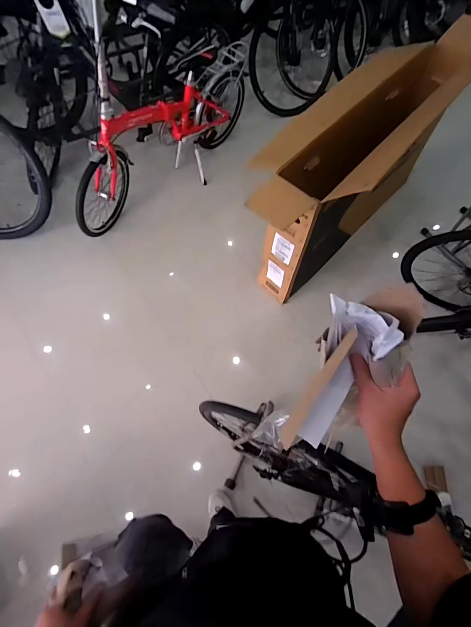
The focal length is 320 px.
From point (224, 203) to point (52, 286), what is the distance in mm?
1320

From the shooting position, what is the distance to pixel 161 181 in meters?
2.15

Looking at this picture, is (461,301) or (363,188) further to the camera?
(461,301)

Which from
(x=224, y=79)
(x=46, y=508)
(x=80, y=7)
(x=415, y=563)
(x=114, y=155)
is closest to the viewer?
(x=415, y=563)

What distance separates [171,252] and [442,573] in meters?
2.19

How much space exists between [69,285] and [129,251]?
0.48 meters

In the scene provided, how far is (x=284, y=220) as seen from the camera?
1.16 m

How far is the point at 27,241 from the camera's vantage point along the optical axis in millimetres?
2052

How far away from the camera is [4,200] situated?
2.01 metres

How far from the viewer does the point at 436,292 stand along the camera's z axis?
6.007 feet

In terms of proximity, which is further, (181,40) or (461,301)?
(181,40)

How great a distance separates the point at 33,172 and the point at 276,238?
136.4 cm

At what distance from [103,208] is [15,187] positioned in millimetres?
627

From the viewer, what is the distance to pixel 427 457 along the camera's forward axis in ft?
5.36

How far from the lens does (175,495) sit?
148.7 centimetres

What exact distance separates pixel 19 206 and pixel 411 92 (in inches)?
95.17

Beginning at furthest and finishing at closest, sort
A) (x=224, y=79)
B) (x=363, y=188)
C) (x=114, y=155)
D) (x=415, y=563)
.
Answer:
(x=224, y=79)
(x=114, y=155)
(x=363, y=188)
(x=415, y=563)

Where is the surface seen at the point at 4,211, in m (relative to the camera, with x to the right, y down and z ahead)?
(-1.430, -0.629, 2.037)

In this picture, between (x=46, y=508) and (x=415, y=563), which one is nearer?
(x=415, y=563)

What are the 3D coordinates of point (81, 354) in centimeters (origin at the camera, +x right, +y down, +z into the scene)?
(-113.3, 30.4, 235.4)

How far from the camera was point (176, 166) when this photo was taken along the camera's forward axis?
2.19 metres

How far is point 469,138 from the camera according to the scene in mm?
1925

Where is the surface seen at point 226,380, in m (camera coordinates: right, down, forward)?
(-0.048, 0.368, 1.716)
